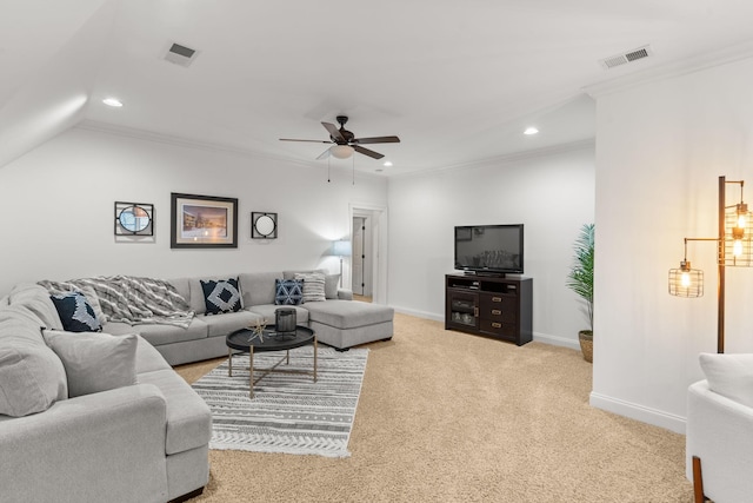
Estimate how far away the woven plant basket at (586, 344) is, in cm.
426.6
